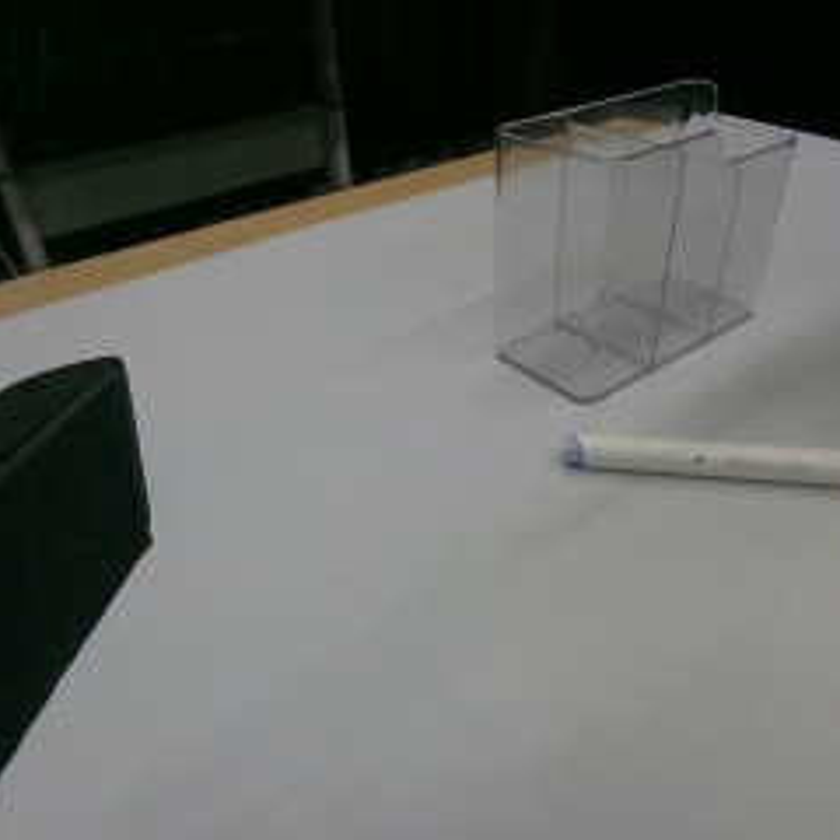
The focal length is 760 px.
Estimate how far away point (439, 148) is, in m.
2.741
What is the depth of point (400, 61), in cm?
247.7
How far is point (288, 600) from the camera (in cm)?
23.7
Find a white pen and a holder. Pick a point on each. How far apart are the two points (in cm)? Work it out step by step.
White pen: at (722, 460), depth ≈ 27.2 cm
Holder: at (638, 239), depth ≈ 28.7 cm
Gap across the image ≈ 8.7 cm
Depth gap = 28.7 − 27.2 = 1.5 cm
Distance = √(gap across the image² + depth gap²) = √(8.7² + 1.5²) = 8.8 cm
